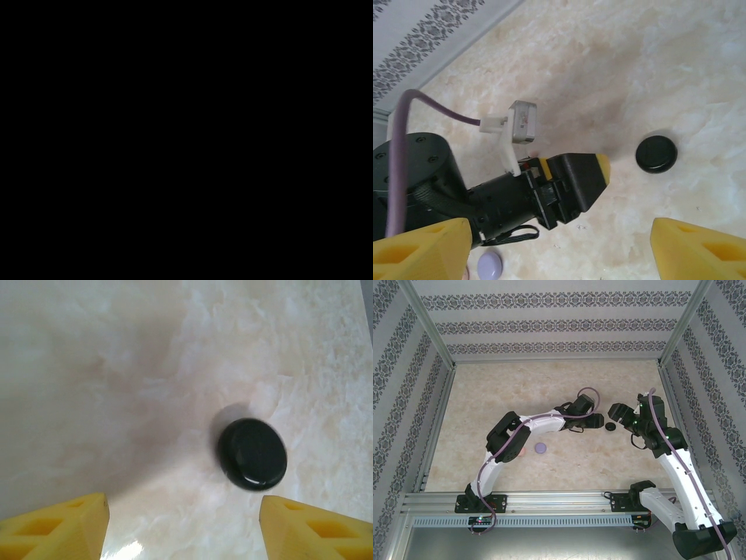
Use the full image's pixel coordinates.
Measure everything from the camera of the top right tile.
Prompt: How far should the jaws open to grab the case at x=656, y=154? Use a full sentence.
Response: The width across the case at x=656, y=154 works out to 4.7 centimeters.

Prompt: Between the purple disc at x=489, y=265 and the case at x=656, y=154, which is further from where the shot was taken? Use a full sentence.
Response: Of the case at x=656, y=154 and the purple disc at x=489, y=265, the one with the larger depth is the purple disc.

